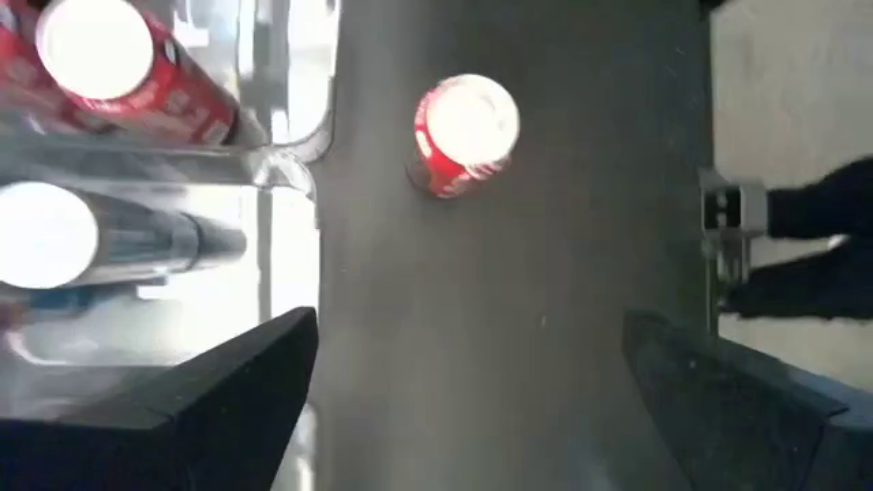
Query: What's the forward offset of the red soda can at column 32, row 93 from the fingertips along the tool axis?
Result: 17.8 cm in the pointing direction.
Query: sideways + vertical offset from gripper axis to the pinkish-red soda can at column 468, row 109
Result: The alignment correction needed for the pinkish-red soda can at column 468, row 109 in the gripper's own frame is 0.6 cm right and 4.5 cm up.
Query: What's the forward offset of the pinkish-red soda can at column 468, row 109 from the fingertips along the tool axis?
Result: 17.3 cm in the pointing direction.
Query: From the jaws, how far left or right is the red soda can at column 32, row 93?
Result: 25.2 cm left to line up with the red soda can at column 32, row 93.
